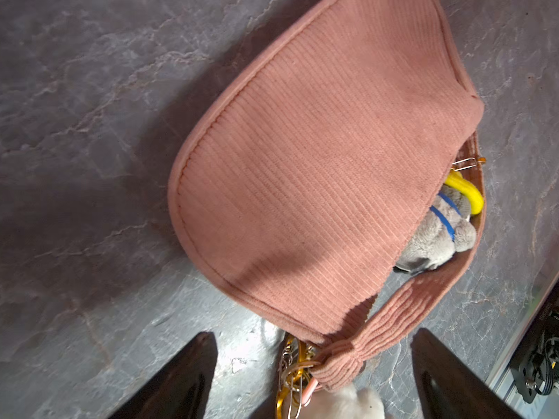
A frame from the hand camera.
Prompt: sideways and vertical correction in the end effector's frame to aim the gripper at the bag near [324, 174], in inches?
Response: The gripper should go 0.3 in right and 1.7 in up.

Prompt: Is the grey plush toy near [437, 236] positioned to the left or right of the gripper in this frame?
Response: I'd say right.

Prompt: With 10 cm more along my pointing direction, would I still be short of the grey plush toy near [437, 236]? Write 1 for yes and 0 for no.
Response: 0

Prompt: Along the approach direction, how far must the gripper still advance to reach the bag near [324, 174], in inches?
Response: About 2.6 in, forward only.

